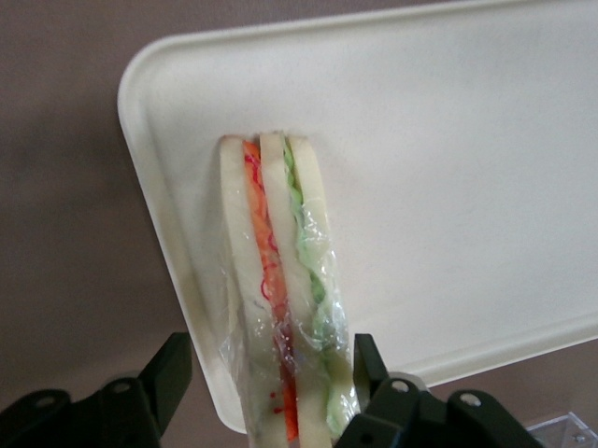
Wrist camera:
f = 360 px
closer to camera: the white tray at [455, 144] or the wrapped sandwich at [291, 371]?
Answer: the wrapped sandwich
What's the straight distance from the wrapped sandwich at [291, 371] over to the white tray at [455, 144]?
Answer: 16.5cm
